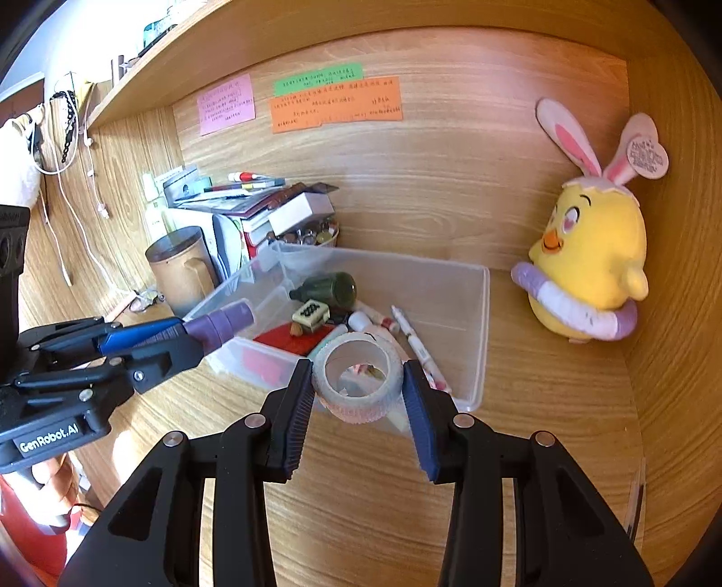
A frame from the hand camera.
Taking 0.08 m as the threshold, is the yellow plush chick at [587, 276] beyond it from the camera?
yes
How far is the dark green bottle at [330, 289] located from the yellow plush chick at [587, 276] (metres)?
0.259
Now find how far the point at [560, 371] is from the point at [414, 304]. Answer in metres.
0.185
